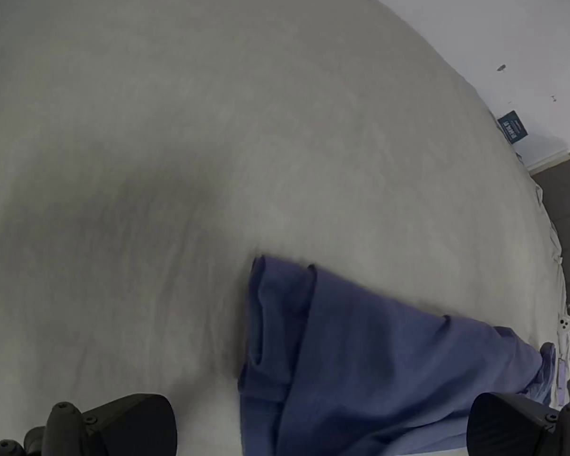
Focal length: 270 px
Query: From this vantage point, how far off is point (268, 433) (centimetres)?
Result: 9.7
Query: How far is point (382, 100) to point (387, 146) (centimetres)?
Result: 7.0
Query: Report the depth value at point (227, 80). (Unit: centimetres)
Result: 15.7
Query: I want to know how far point (382, 100) is from the camera. (Unit: centimetres)
Result: 25.4
Query: What distance is there between point (270, 126) and point (268, 433) (centimetres)?
Result: 16.6
Query: For this image, determine the depth of point (88, 258). (Unit: centimetres)
Result: 9.0
